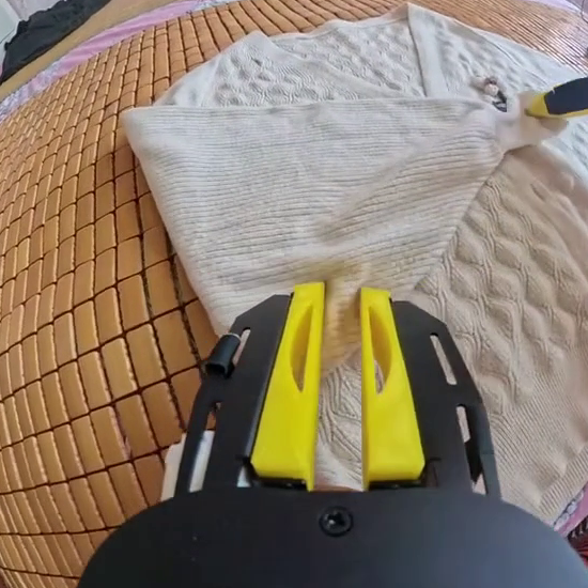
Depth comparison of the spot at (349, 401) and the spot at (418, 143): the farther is the spot at (418, 143).
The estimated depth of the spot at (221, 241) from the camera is 201mm.
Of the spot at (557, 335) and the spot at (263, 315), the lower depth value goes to the spot at (263, 315).
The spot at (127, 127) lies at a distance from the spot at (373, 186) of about 242mm.
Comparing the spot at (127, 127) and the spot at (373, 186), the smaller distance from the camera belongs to the spot at (373, 186).
